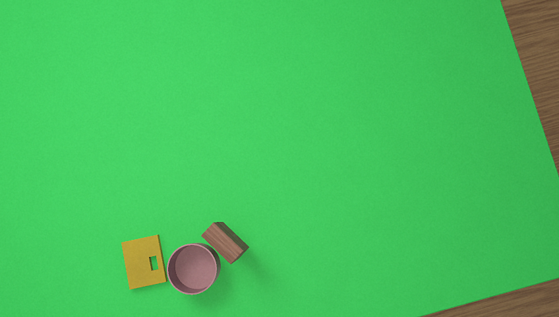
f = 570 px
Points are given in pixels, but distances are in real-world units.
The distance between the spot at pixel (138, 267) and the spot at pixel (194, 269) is 10 cm.
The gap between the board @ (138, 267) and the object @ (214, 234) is 9 cm.
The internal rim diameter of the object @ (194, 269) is 8 cm.
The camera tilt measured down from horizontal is 84°.
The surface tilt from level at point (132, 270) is 0°.
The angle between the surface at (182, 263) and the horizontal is 0°.
